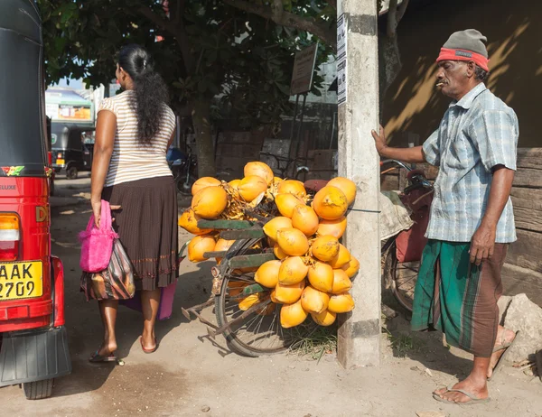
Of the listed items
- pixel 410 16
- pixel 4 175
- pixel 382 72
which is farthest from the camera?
pixel 410 16

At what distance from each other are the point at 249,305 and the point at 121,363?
907 millimetres

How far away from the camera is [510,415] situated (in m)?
2.98

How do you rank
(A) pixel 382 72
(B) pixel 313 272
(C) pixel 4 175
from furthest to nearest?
(A) pixel 382 72 → (B) pixel 313 272 → (C) pixel 4 175

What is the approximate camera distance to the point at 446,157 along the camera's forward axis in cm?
309

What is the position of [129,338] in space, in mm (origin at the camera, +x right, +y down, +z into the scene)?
(-1034, 948, 4094)

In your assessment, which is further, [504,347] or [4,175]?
[504,347]

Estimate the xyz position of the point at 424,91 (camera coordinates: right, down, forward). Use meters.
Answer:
(2.26, -1.72, 8.25)

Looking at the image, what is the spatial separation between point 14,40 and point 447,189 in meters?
2.38

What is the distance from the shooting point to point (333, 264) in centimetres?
326

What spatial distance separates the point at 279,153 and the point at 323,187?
7.42 metres

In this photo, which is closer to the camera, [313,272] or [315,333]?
[313,272]

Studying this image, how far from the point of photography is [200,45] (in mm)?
9133

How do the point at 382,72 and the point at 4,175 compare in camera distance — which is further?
the point at 382,72

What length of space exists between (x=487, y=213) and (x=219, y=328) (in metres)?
1.75

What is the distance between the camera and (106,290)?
341 centimetres

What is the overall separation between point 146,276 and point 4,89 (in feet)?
4.75

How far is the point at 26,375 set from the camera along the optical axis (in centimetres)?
279

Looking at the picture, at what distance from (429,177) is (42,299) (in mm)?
3298

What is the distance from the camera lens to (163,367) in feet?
11.8

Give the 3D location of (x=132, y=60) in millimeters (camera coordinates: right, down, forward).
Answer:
(-884, -947, 3568)

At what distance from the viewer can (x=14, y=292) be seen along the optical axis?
8.86 ft

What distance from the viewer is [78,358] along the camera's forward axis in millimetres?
3682
